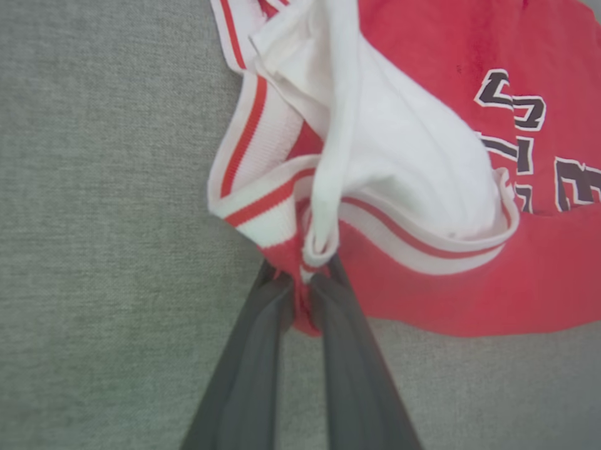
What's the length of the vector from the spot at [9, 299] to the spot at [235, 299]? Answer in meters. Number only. 0.075
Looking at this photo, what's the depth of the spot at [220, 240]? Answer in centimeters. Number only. 12.8
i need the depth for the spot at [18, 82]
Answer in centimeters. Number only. 11.4
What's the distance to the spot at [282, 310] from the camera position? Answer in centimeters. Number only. 7.8
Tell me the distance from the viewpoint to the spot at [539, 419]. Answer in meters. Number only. 0.177
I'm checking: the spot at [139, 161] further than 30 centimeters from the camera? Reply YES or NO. NO
